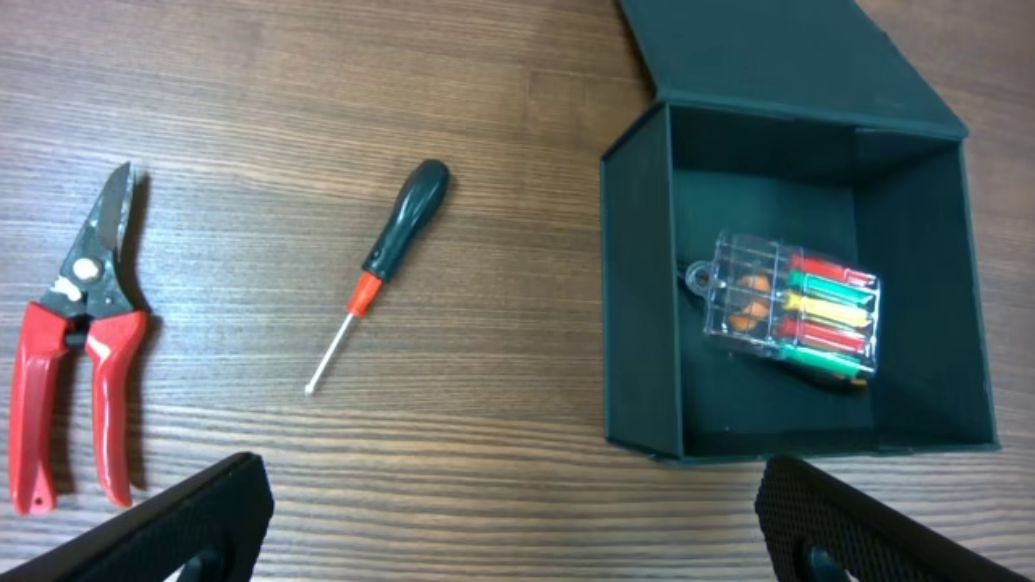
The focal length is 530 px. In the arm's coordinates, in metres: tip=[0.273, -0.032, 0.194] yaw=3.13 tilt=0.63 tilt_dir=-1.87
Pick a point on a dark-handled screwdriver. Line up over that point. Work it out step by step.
Dark-handled screwdriver: at (422, 194)
Spot straight below the gripper: (438, 403)
Gap right in the picture ≈ -0.014 m
Gap up in the picture ≈ 0.115 m
Picture right, in the arm's axes = (cos(yaw), sin(yaw)) = (cos(3.13), sin(3.13)) = (-1.000, 0.012)
Picture up, in the arm's axes = (-sin(yaw), cos(yaw)) = (-0.012, -1.000)
Move = gap right × picture right + gap up × picture up = -0.014 × (-1.000, 0.012) + 0.115 × (-0.012, -1.000) = (0.013, -0.115) m
New position = tip + move = (0.273, -0.032) + (0.013, -0.115) = (0.286, -0.147) m
Distance to move = √(0.013² + (-0.115)²) = 0.116 m
Lined up already (within 0.02 m)? 0.116 ≥ 0.02, so no
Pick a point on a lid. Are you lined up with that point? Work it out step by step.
Lid: at (793, 57)
Spot straight below the gripper: (438, 403)
Gap right in the picture ≈ 0.198 m
Gap up in the picture ≈ 0.205 m
Picture right, in the arm's axes = (cos(yaw), sin(yaw)) = (cos(3.13), sin(3.13)) = (-1.000, 0.012)
Picture up, in the arm's axes = (-sin(yaw), cos(yaw)) = (-0.012, -1.000)
Move = gap right × picture right + gap up × picture up = 0.198 × (-1.000, 0.012) + 0.205 × (-0.012, -1.000) = (-0.200, -0.203) m
New position = tip + move = (0.273, -0.032) + (-0.200, -0.203) = (0.073, -0.235) m
Distance to move = √((-0.200)² + (-0.203)²) = 0.285 m
Lined up (within 0.02 m)? 0.285 ≥ 0.02, so no
